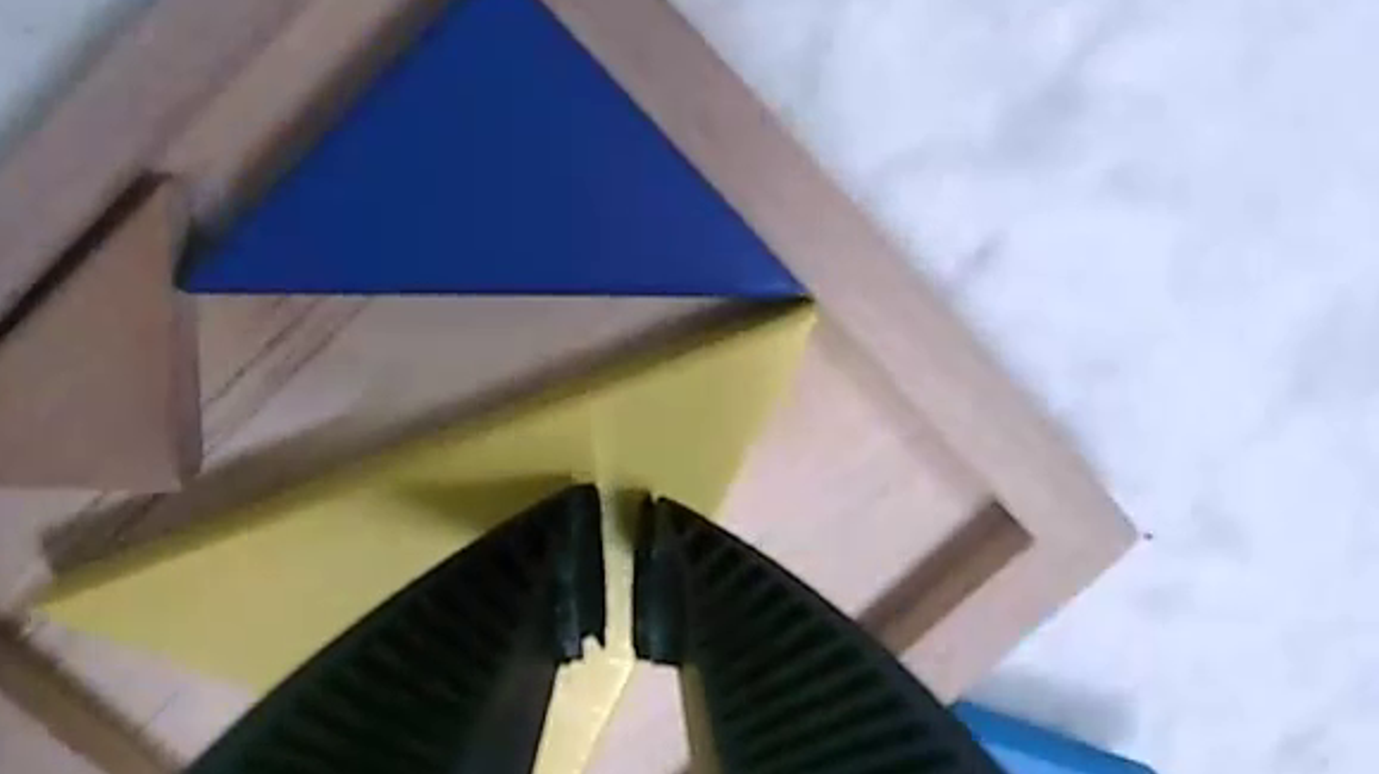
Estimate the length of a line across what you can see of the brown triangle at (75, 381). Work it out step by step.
True span ≈ 2.4 cm
Edges: (14, 322), (180, 483)
Apparent span = sqrt((180 - 14)^2 + (483 - 322)^2) = 231 px
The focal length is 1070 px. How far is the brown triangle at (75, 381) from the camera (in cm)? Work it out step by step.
Depth = focal length * true span / apparent span = 1070 * 2.4 / 231 = 11.1 cm
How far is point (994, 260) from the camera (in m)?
0.123
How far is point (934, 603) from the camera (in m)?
0.134
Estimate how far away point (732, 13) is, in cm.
11.3
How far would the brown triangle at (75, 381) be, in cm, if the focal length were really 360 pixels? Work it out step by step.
Depth = focal length * true span / apparent span = 360 * 2.4 / 231 = 3.7 cm
